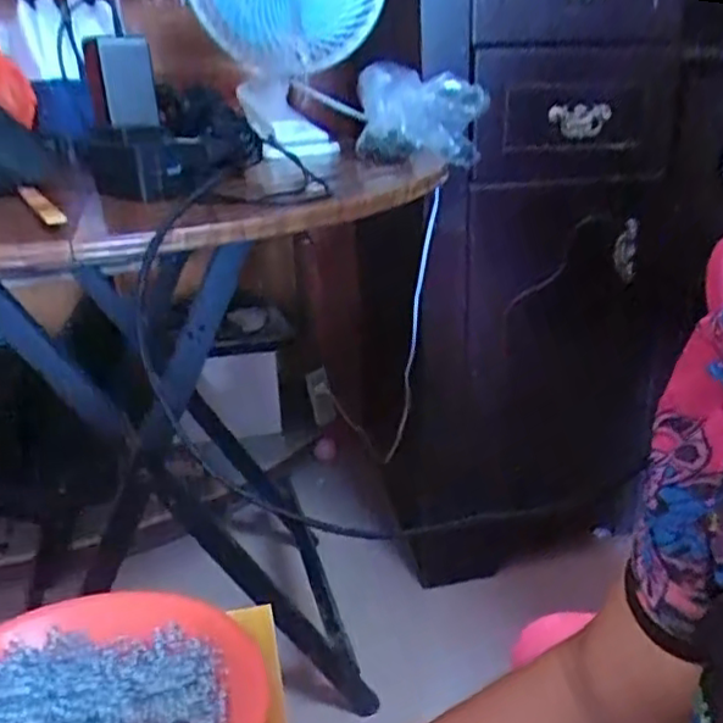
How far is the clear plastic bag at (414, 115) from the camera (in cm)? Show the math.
Opposite edges: (359, 101), (490, 101)
Actual size ≈ 15.0 cm
Size in pixels = 490 - 359 = 131 px
Focal length ≈ 750 px
Distance = focal length * actual size / size in pixels = 750 * 15.0 / 131 = 85.9 cm
